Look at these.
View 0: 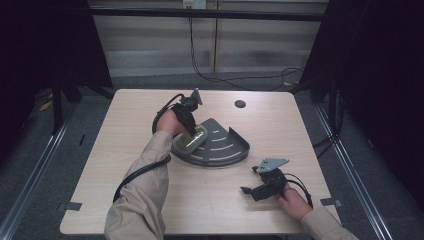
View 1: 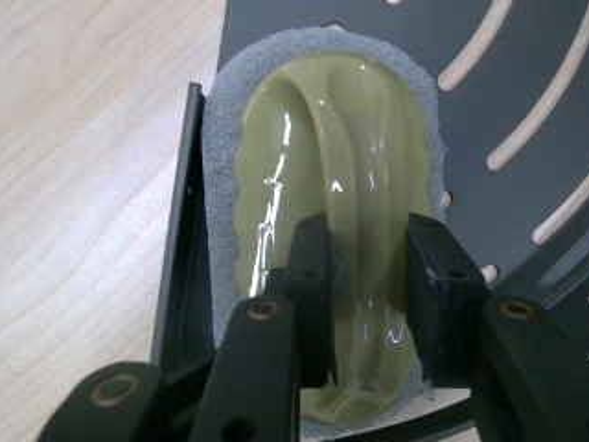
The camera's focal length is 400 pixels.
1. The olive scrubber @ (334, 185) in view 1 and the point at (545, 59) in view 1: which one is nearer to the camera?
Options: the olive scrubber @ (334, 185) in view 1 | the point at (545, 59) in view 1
the olive scrubber @ (334, 185) in view 1
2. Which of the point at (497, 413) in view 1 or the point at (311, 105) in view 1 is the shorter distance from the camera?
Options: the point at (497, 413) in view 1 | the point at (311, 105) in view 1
the point at (497, 413) in view 1
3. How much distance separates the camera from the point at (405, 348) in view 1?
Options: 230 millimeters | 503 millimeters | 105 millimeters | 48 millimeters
105 millimeters
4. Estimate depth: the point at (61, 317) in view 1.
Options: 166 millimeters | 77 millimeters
166 millimeters
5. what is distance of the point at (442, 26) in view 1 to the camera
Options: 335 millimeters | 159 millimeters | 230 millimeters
159 millimeters
